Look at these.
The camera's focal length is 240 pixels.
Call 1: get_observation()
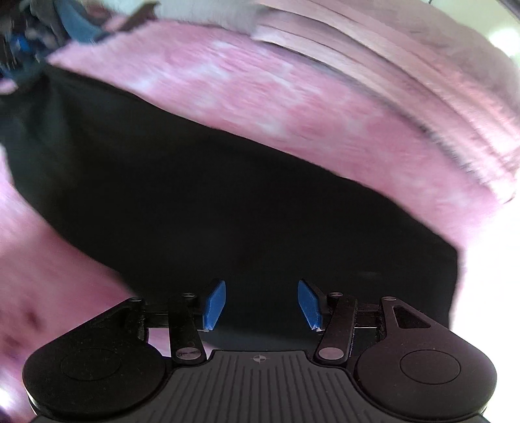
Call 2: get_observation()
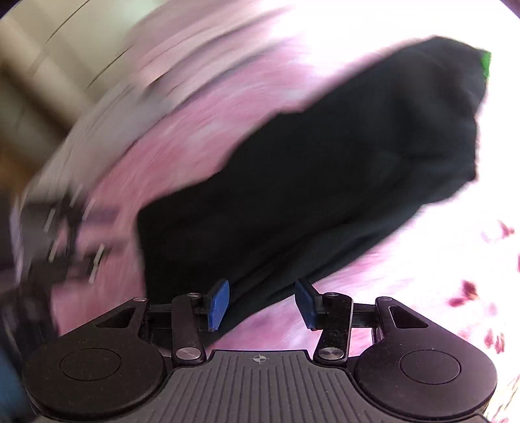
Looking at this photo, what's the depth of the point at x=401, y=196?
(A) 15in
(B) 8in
B

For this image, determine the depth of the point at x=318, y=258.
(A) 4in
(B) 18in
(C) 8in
C

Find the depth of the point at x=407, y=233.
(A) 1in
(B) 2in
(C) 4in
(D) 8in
D

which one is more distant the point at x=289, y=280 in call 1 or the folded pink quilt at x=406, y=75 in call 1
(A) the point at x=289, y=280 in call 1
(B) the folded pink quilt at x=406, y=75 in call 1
B

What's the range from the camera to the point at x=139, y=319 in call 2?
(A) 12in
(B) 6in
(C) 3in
C

